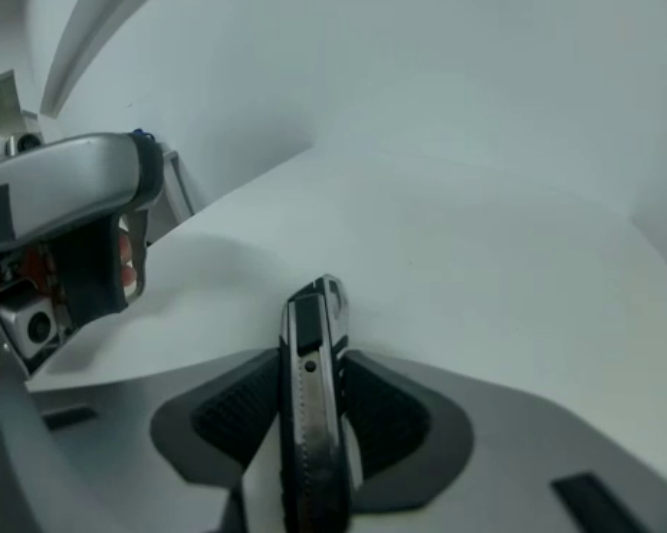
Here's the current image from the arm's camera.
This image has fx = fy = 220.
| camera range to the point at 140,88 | 43.5 centimetres |
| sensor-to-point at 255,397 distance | 8.6 centimetres |
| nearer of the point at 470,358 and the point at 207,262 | The point at 470,358 |
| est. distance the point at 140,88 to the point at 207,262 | 85.8 centimetres |
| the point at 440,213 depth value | 26.1 centimetres |
